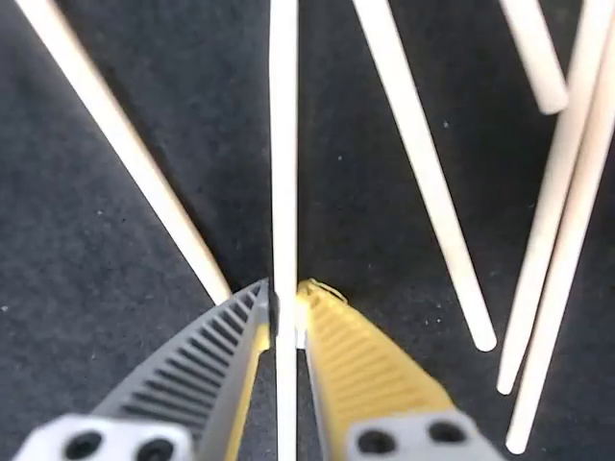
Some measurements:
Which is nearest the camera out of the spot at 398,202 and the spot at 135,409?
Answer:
spot at 135,409
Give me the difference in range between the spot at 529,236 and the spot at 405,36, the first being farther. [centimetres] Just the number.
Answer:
2.4
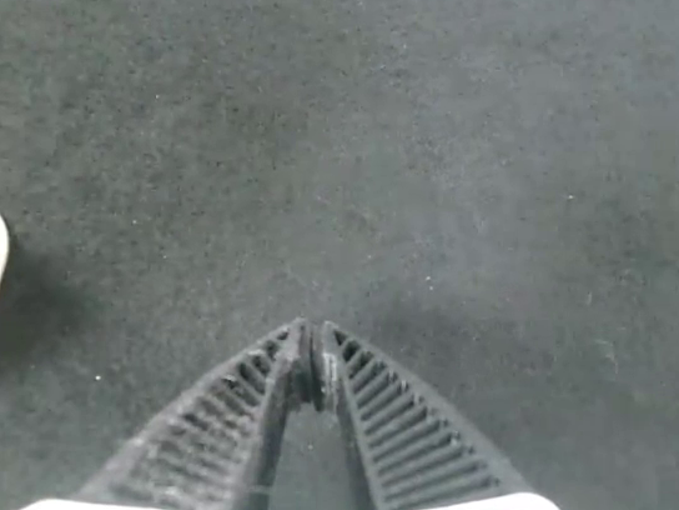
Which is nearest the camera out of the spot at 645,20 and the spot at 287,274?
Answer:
spot at 287,274
